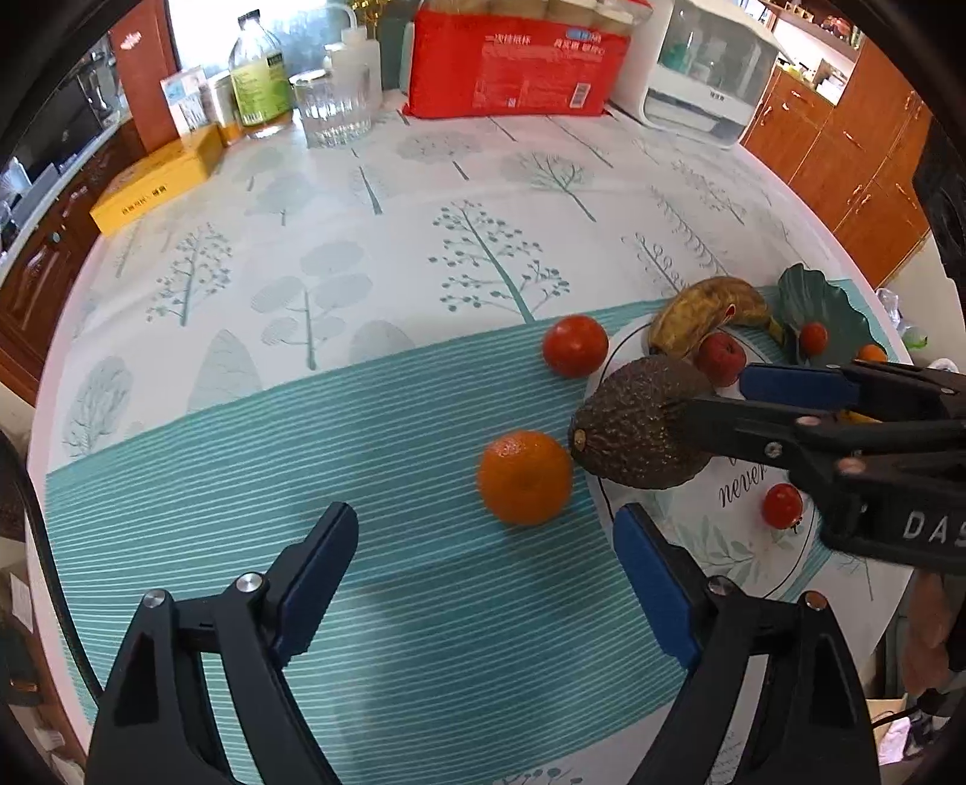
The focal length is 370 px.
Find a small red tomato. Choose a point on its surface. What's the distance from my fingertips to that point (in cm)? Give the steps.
Where the fingertips would meet: pixel (480, 505), depth: about 13.1 cm
Small red tomato: pixel (575, 345), depth: about 18.2 cm
Ahead = object depth - fingertip depth = 18.2 - 13.1 = 5.1 cm
Right of the fingertips: about 4.8 cm
Down from the fingertips: about -6.7 cm
Total distance = sqrt(ahead^2 + right^2 + down^2) = sqrt(5.1^2 + 4.8^2 + (-6.7)^2) = 9.7 cm
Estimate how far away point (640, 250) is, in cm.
25.9
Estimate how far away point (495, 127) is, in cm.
33.7
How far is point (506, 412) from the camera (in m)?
0.190
